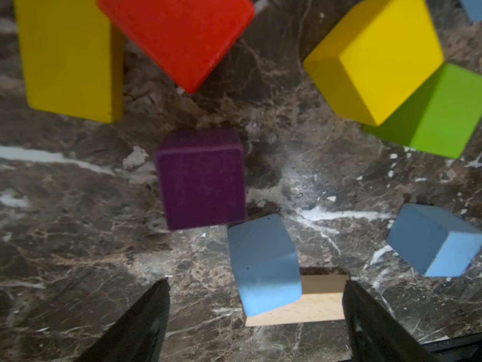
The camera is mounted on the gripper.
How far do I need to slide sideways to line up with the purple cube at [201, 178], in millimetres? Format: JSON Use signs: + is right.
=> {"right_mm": -19}
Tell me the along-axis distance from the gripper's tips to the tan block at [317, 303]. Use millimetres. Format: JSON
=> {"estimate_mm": 22}
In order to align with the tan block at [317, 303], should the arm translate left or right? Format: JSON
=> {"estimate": "right"}
